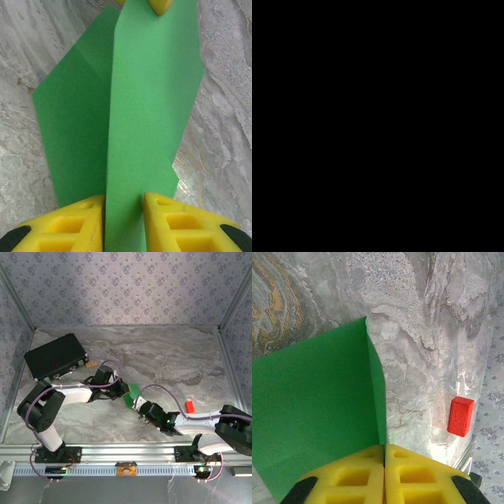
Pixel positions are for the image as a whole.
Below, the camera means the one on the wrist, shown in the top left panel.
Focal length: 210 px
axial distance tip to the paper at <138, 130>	2 cm
